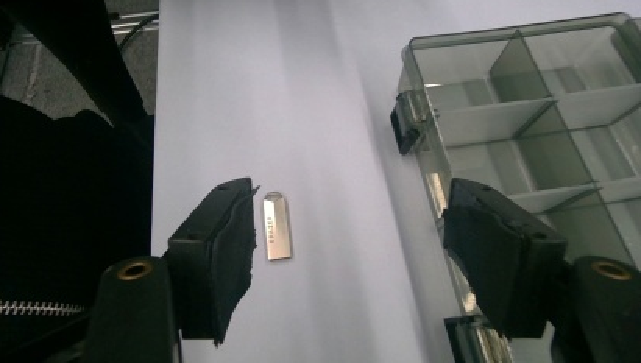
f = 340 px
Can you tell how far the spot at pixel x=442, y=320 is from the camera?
0.17 metres
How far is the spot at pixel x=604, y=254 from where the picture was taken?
0.15 metres
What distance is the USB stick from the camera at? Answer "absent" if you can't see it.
0.19 metres
